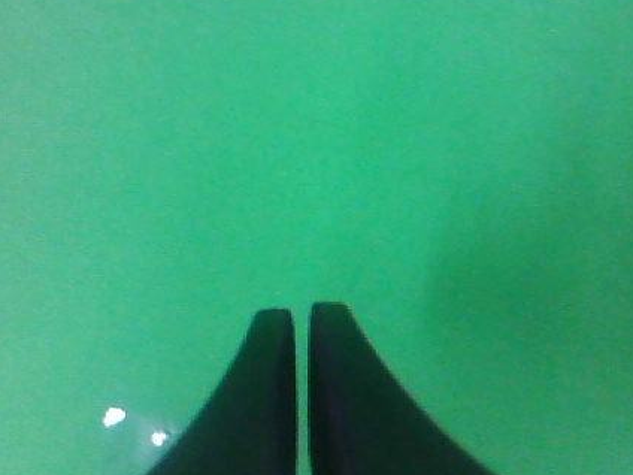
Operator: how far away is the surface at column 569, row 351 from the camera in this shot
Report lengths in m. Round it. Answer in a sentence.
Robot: The distance between the lens and the surface at column 569, row 351 is 0.19 meters.
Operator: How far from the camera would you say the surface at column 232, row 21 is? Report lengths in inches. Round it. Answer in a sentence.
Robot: From where the picture was taken, the surface at column 232, row 21 is about 8 inches away.
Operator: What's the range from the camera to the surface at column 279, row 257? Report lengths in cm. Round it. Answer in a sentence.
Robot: From the lens, the surface at column 279, row 257 is about 20 centimeters away.
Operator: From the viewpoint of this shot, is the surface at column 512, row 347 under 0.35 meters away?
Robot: yes
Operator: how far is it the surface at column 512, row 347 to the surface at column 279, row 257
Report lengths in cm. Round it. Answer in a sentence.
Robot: The Euclidean distance from the surface at column 512, row 347 to the surface at column 279, row 257 measures 6 centimeters.
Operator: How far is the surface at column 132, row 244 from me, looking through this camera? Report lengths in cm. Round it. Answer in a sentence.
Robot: The distance from the camera to the surface at column 132, row 244 is 21 centimeters.
